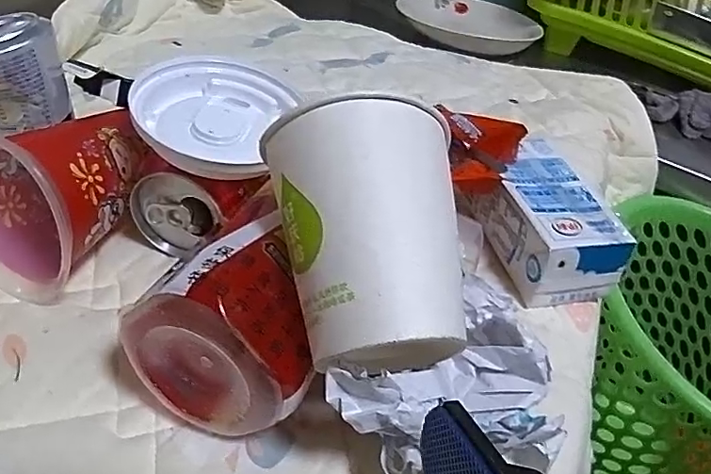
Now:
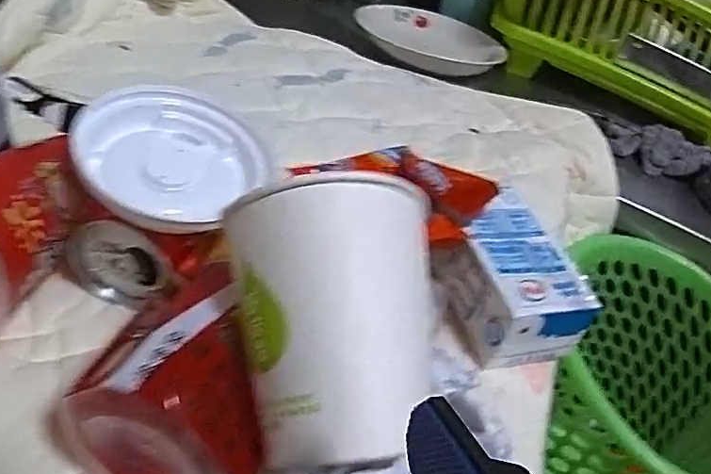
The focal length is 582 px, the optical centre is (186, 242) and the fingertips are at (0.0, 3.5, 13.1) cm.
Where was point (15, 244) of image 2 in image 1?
[79, 194]
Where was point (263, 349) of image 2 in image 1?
[301, 251]
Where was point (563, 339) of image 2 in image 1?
[603, 277]
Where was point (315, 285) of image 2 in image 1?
[344, 188]
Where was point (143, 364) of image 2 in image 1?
[195, 270]
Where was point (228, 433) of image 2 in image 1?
[274, 335]
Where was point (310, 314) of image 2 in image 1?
[341, 214]
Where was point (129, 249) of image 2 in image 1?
[184, 199]
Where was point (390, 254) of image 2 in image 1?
[414, 163]
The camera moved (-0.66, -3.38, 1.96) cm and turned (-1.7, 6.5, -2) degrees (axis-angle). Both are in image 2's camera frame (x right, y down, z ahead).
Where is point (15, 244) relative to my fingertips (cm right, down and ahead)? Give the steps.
Match in image 1: (79, 194)
Lens distortion: small
With the camera's turn undone = (79, 194) rotated by (1.7, -6.5, 2) degrees = (11, 170)
Parallax in y = 170 - 244 = -74 px
Pixels from centre = 170 - 242 = -72 px
Depth = (focal length × move down - pixels from centre × move ahead) / parallax = (582 × (-3.38) - (-72) × 1.96) / (-74) = (-1967.16 - (-141.12)) / (-74) = -1826.04 / (-74) = 24.7 cm
Right of the camera ≈ -7.5 cm
Down from the camera ≈ 0.1 cm
From the fingertips = (right, down, depth) - fingertips = (-7.5, 0.1, 24.7) - (0.0, 3.5, 13.1) = (-7.5, -3.4, 11.6) cm
Between the fingers? no
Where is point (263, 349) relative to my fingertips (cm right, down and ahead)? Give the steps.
Match in image 1: (301, 251)
Lens distortion: small
With the camera's turn undone = (301, 251) rotated by (1.7, -6.5, 2) degrees = (234, 237)
Parallax in y = 237 - 349 = -112 px
Pixels from centre = 237 - 242 = -5 px
Depth = (focal length × move down - pixels from centre × move ahead) / parallax = (582 × (-3.38) - (-5) × 1.96) / (-112) = (-1967.16 - (-9.8)) / (-112) = -1957.36 / (-112) = 17.5 cm
Right of the camera = (x - centre x) × depth / focal length = (263 - 186) × 17.5 / 582 = 2.3 cm
Down from the camera = (y - centre y) × depth / focal length = (349 - 242) × 17.5 / 582 = 3.2 cm
From the fingertips = (right, down, depth) - fingertips = (2.3, 3.2, 17.5) - (0.0, 3.5, 13.1) = (2.3, -0.3, 4.4) cm
Between the fingers? no
